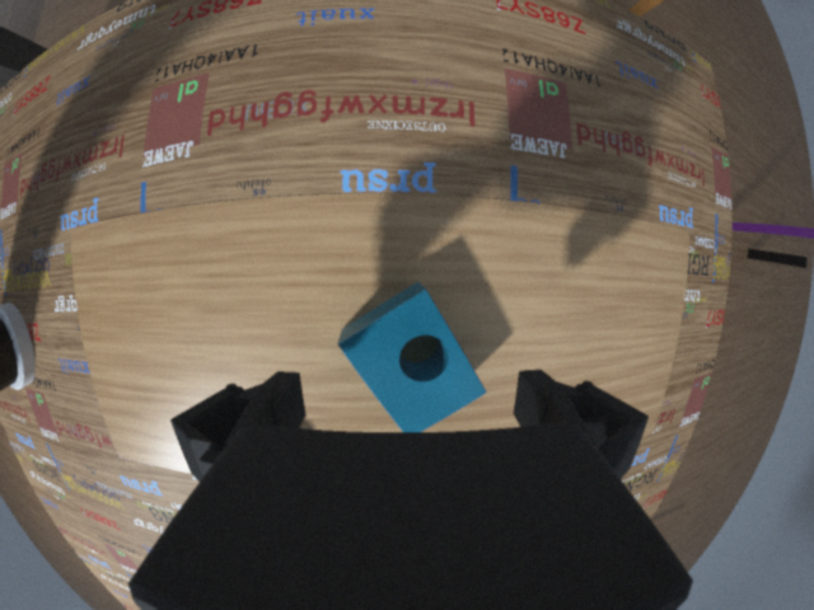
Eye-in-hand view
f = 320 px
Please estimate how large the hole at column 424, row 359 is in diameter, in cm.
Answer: 2.7
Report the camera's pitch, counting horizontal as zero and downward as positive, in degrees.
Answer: 77
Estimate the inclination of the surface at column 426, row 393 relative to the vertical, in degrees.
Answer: 90
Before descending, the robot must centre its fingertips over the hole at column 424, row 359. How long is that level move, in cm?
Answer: 1.3
